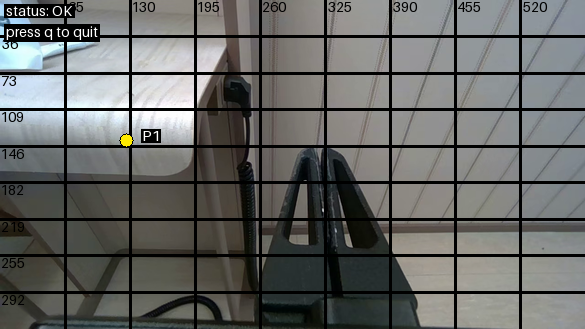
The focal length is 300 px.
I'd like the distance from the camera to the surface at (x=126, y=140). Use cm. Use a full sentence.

The distance between the camera and the surface at (x=126, y=140) comes out to 24.6 centimetres.

